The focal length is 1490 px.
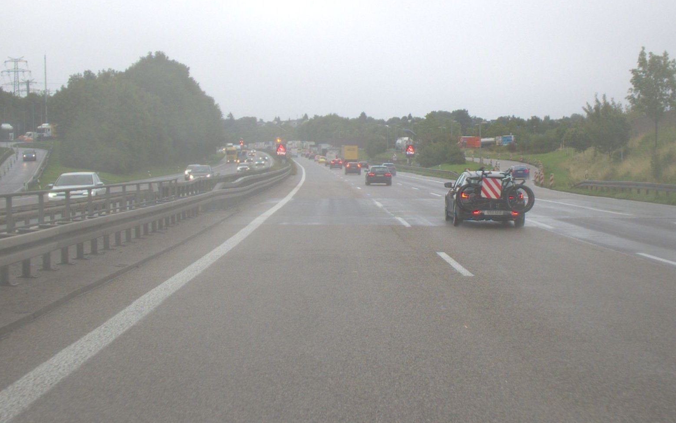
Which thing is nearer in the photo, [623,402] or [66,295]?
[623,402]

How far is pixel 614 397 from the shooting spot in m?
10.2

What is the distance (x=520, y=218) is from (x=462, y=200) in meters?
4.18

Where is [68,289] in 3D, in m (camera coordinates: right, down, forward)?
(-3.12, 0.90, 17.37)

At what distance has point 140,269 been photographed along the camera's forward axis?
2148cm

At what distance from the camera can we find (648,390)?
10.6m

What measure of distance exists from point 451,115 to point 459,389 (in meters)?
26.3

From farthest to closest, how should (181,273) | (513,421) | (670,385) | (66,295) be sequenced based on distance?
1. (181,273)
2. (66,295)
3. (670,385)
4. (513,421)

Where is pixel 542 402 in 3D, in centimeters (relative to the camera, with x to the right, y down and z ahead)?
(134, 124, 982)

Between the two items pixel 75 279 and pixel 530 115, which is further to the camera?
pixel 530 115

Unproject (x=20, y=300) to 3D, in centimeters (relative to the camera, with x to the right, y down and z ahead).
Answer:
(-340, 94, 1604)

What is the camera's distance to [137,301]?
16837mm

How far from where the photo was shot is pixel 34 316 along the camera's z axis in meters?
14.7

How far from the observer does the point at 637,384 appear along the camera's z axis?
1076cm

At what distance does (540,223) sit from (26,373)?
26.0m

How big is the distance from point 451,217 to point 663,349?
23.6 metres

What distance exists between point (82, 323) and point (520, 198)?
23.2 metres

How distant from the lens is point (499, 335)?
44.8ft

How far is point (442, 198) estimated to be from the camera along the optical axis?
3649cm

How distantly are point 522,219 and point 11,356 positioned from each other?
2641 cm

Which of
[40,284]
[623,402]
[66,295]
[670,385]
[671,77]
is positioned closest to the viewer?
[623,402]

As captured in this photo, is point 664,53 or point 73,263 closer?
point 73,263

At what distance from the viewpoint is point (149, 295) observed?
17.4 metres
